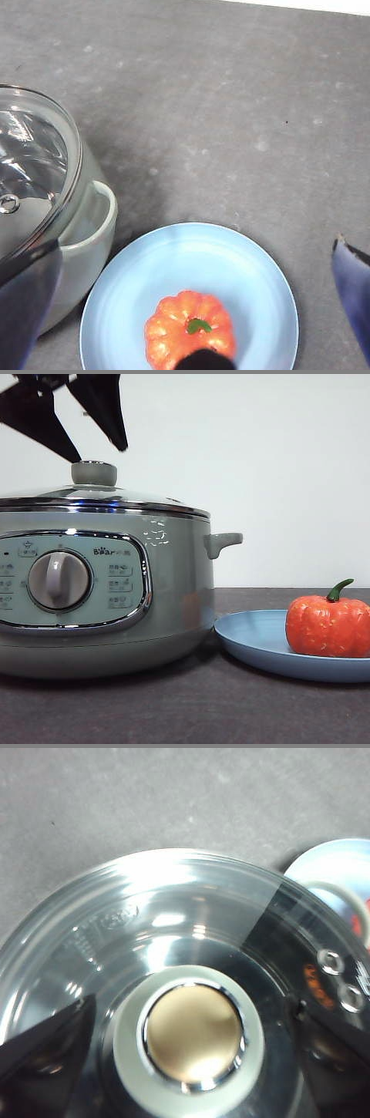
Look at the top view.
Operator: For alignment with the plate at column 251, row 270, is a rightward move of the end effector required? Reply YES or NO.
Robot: YES.
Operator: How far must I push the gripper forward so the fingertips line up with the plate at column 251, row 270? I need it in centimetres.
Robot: Around 21.8 centimetres.
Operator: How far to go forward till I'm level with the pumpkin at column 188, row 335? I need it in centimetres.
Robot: Around 13.0 centimetres.
